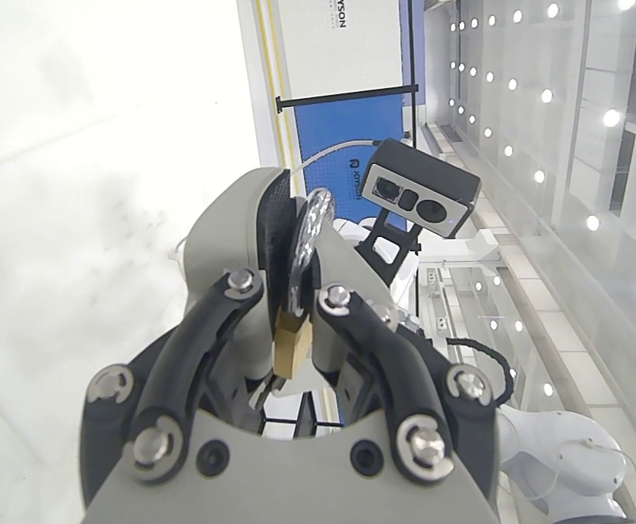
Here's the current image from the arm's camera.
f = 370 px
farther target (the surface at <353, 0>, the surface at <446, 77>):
the surface at <446, 77>
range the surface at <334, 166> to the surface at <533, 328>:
7.66 m
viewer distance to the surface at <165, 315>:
0.40 m
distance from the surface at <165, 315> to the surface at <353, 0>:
2.77 m
